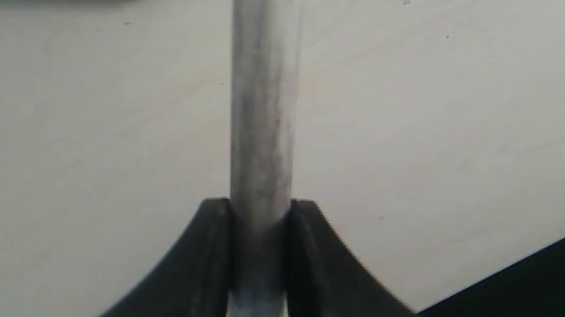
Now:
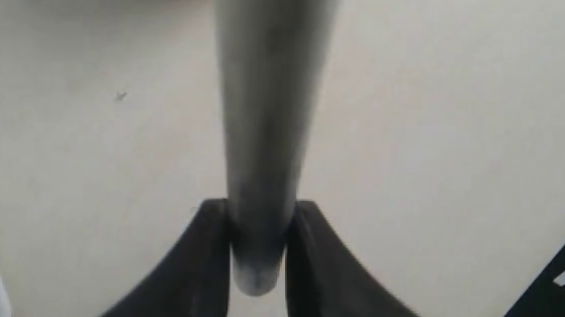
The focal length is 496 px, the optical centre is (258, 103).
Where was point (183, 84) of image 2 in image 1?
out of view
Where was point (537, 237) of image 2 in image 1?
out of view
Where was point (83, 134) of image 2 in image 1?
out of view
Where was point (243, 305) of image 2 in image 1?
[419, 48]
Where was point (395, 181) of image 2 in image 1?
out of view
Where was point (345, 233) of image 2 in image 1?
[557, 14]
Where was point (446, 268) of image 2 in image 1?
out of view
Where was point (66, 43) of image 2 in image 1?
out of view
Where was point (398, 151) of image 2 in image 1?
out of view
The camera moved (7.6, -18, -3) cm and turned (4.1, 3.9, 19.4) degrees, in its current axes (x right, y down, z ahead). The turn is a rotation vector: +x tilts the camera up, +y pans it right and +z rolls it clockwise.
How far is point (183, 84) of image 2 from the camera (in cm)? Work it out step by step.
In image 1: out of view, so can't triangulate
Estimated depth ≈ 34.2 cm
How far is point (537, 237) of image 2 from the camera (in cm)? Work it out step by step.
In image 1: out of view, so can't triangulate
Estimated depth ≈ 37.4 cm
